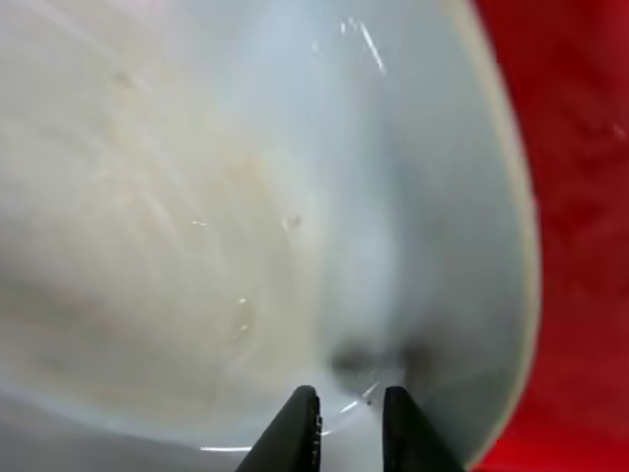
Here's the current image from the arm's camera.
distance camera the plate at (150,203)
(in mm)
95 mm.

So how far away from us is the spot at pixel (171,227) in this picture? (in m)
0.098 m.

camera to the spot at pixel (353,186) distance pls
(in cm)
8.3 cm.

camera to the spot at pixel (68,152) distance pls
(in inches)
3.7 in.

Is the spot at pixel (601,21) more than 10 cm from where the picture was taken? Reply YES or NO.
NO.

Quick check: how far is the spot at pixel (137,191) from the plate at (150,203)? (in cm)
0.3 cm.

